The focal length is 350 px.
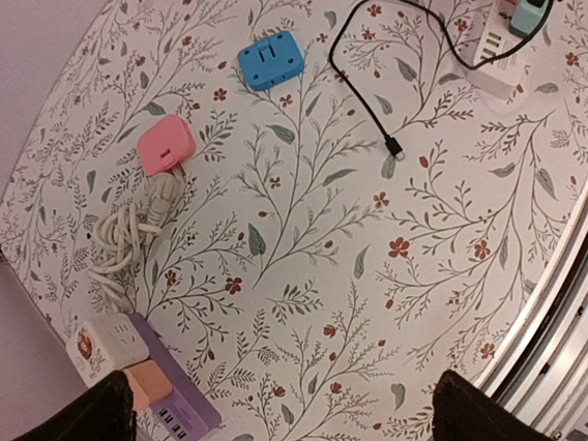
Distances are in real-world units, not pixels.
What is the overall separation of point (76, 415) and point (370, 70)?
355 mm

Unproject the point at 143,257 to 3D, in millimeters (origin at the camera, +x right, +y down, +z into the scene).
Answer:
(-172, 42, 377)

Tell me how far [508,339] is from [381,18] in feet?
1.139

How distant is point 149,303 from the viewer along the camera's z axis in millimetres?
369

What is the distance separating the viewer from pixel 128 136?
1.320ft

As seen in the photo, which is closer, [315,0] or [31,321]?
[315,0]

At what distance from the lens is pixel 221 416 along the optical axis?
33.4cm

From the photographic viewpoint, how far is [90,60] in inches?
17.51

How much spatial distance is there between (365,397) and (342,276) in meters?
0.118

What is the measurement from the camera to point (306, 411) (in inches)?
12.28

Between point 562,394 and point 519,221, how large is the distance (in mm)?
180

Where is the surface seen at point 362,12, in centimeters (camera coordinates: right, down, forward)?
(7.7, -22.8, 33.8)

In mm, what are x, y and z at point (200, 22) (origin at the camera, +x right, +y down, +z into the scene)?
(-119, -255, 394)

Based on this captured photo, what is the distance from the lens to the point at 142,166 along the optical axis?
39.0cm

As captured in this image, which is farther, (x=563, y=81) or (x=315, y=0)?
(x=315, y=0)

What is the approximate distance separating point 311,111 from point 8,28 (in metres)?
0.462

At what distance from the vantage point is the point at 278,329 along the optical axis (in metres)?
0.328

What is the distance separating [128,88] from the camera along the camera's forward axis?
41.3 cm

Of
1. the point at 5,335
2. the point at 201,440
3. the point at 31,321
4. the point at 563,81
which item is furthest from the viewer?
the point at 31,321

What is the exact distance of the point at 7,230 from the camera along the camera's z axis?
0.464 metres

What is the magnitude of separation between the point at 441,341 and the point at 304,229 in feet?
0.540

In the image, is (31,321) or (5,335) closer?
(5,335)

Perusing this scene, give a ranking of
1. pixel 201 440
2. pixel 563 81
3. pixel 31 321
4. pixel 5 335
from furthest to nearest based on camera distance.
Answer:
pixel 31 321 → pixel 5 335 → pixel 201 440 → pixel 563 81
